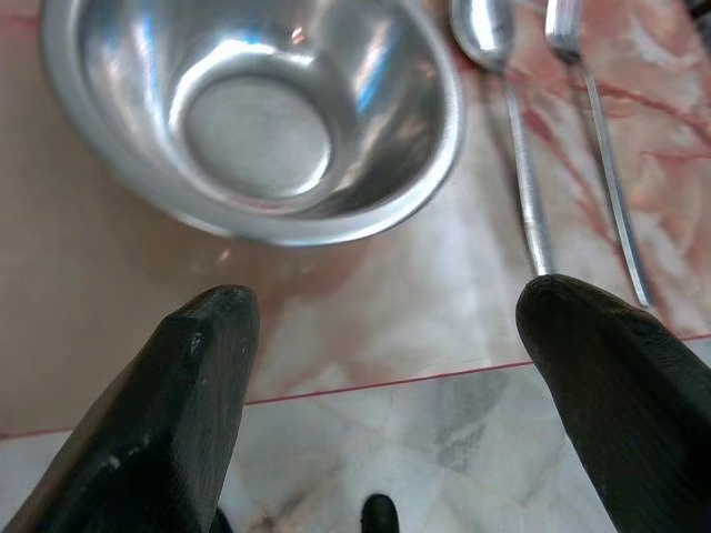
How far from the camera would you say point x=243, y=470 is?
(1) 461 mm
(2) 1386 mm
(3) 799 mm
3
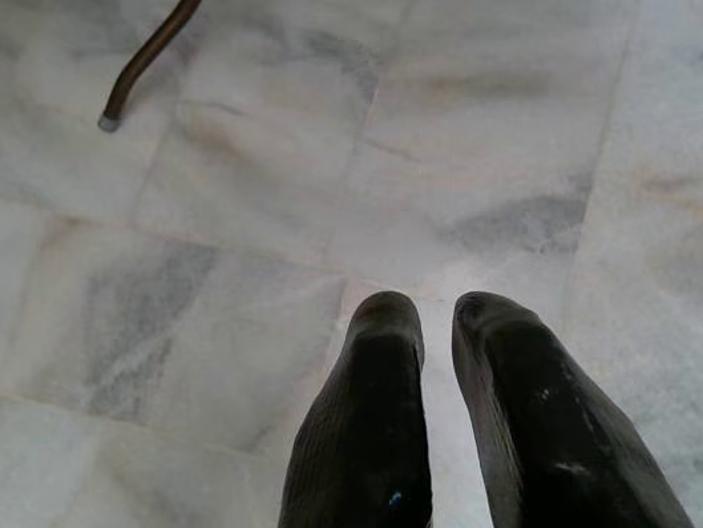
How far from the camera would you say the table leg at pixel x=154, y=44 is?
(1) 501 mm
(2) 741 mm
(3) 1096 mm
2
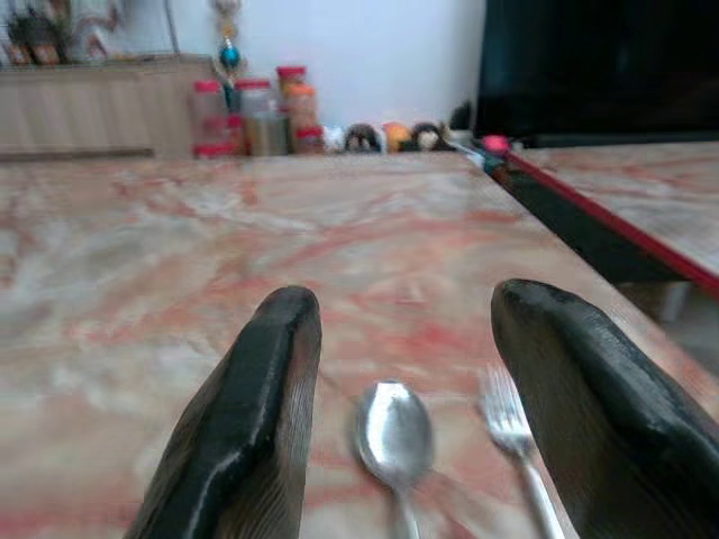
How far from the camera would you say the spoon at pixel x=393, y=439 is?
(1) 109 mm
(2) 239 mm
2
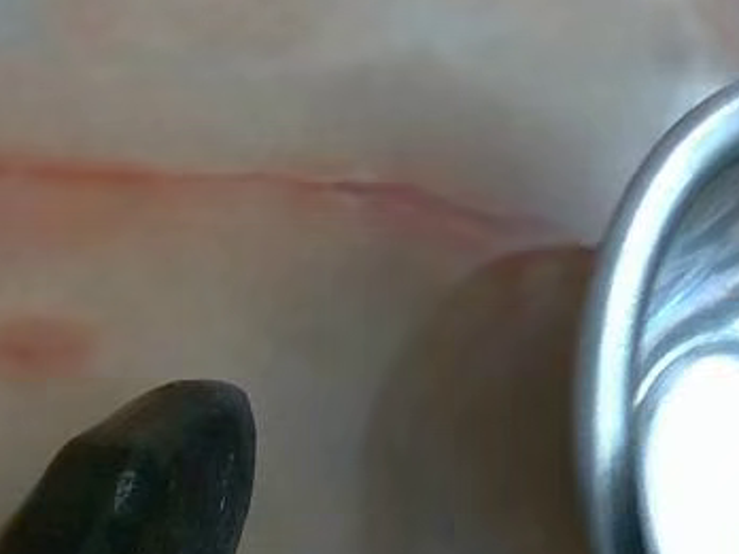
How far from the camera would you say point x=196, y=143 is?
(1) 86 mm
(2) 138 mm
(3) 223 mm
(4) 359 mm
2
